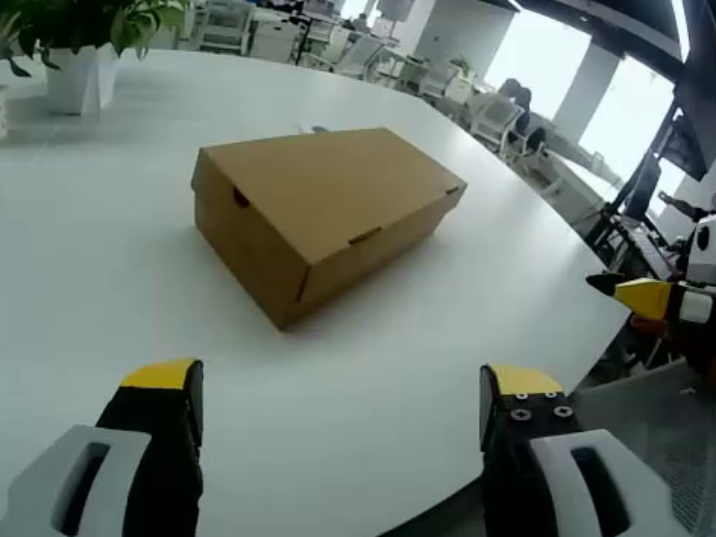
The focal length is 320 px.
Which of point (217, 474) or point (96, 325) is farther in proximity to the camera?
point (96, 325)

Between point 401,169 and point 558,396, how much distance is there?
0.307m

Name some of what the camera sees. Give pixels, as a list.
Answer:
- broad white meeting table (34, 275)
- potted plant (87, 9)

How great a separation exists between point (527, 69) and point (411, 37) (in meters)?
2.306

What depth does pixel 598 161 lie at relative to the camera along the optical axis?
9.643 ft

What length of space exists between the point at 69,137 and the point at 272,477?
507 millimetres

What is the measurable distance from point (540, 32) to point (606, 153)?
95.15 inches

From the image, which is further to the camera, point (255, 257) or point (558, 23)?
point (558, 23)

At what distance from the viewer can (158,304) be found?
22.7cm

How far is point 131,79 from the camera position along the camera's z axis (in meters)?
0.487

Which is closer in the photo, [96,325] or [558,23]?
[96,325]

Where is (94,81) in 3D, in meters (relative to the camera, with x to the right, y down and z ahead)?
(-0.426, -0.291, 0.320)

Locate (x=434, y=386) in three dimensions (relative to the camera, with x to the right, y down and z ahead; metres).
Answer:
(0.071, 0.109, 0.277)

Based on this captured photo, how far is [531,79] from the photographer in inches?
166.31

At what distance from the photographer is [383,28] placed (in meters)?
3.247

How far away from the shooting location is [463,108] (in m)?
3.091

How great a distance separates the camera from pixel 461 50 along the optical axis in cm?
483.4

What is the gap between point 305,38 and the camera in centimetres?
294.4
